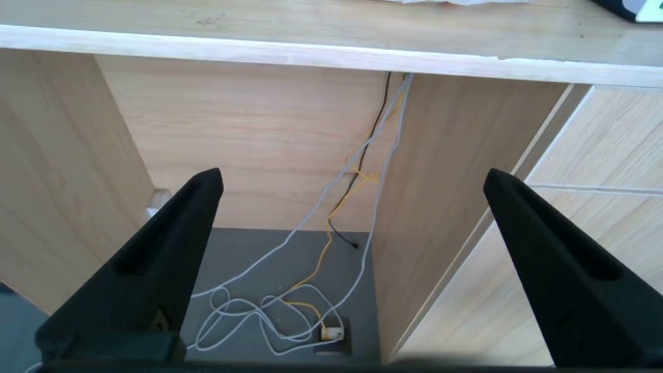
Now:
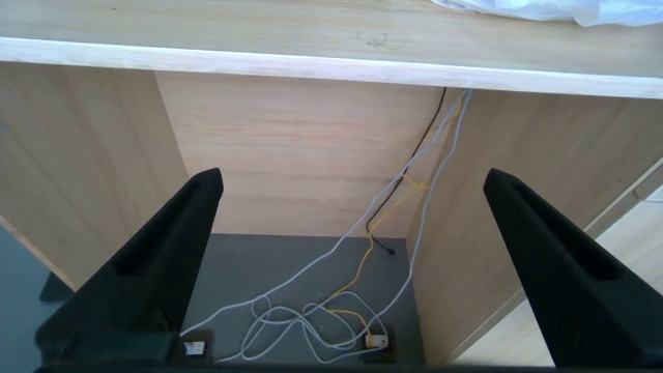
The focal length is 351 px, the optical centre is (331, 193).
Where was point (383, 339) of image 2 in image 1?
[339, 331]
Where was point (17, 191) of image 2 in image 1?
out of view
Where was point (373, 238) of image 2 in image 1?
[334, 232]
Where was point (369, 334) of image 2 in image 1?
[324, 326]
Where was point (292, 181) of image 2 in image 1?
[249, 174]
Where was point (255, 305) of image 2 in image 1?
[214, 296]
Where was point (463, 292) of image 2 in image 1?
[405, 284]
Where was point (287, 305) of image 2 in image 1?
[245, 297]
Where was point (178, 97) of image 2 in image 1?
[125, 88]
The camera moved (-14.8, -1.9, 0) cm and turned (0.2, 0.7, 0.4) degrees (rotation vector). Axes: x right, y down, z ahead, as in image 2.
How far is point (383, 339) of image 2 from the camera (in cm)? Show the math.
Match in image 1: (339, 331)
Lens distortion: small
With the camera's turn undone = (339, 331) rotated by (-0.2, -0.7, -0.4) degrees = (336, 332)
Disparity in x = 336 - 383 = -47 px
Pixels from centre = 336 - 331 = 5 px
Depth = (focal length · move right - pixels from centre · move ahead) / disparity = (351 · (-14.8) - 5 · 0) / (-47) = (-5194.8 - 0) / (-47) = -5194.8 / (-47) = 110.5 cm
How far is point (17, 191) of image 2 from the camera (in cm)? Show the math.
Match in image 1: out of view, so can't triangulate
Estimated depth ≈ 46.5 cm
